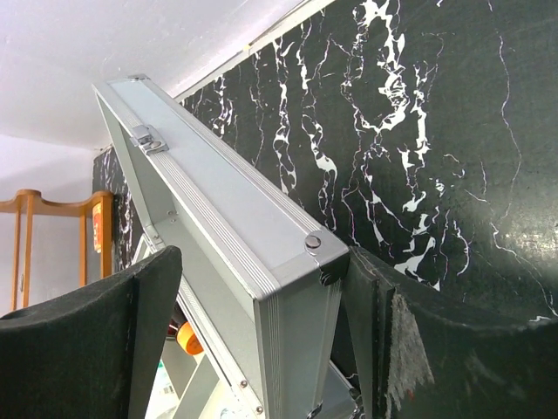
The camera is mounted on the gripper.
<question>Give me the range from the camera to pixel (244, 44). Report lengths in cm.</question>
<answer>About 46.9 cm</answer>
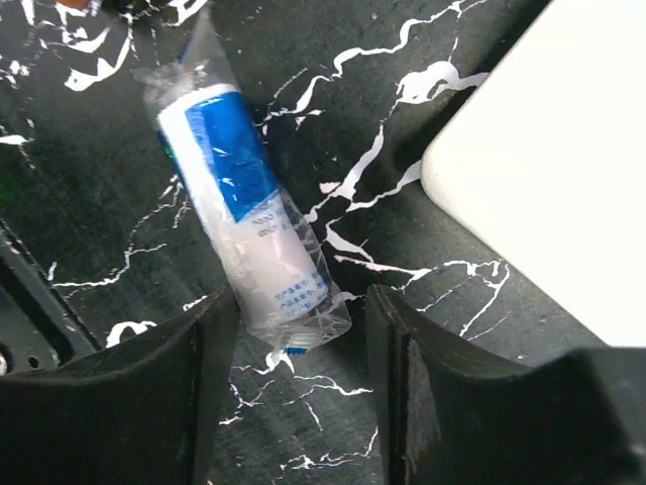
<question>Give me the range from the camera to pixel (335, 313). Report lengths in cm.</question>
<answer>About 15.2 cm</answer>
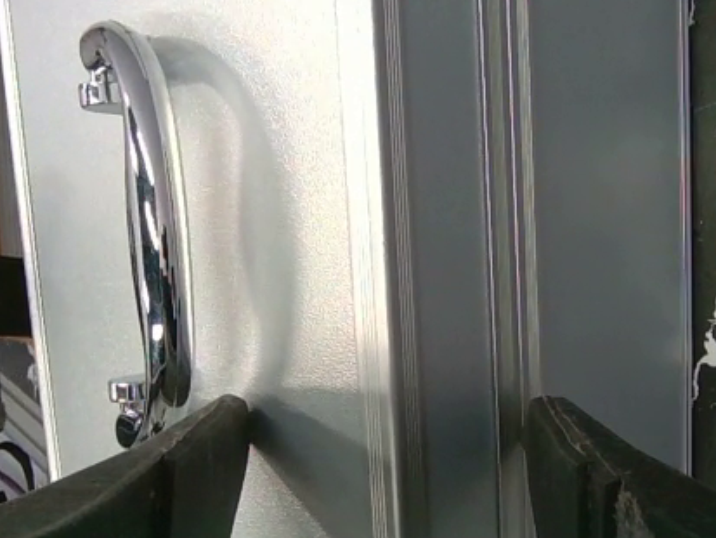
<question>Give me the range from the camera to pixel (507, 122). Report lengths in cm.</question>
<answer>About 14.3 cm</answer>
